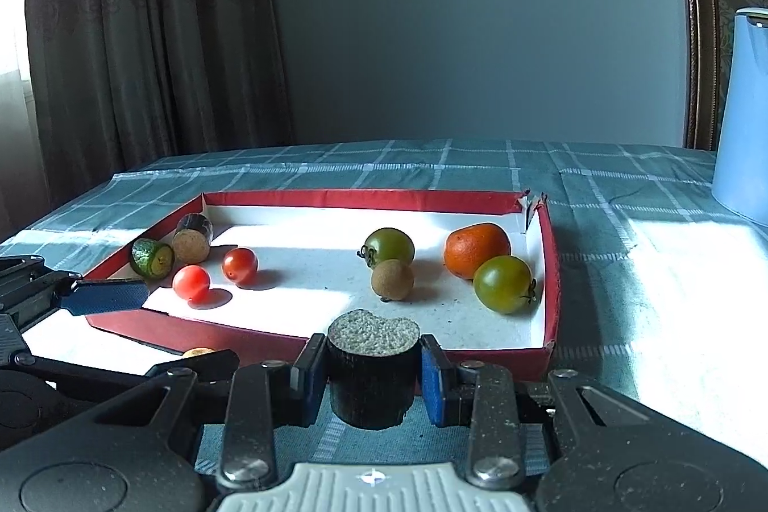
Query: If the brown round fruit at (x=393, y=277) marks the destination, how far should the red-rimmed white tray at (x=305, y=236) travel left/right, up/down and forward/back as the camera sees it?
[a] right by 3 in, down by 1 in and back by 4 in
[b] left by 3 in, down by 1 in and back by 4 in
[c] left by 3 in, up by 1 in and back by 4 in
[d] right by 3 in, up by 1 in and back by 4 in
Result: a
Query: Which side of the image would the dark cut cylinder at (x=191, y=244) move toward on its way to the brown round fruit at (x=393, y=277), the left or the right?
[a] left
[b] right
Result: b
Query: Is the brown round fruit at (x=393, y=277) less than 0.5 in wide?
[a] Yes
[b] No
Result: b
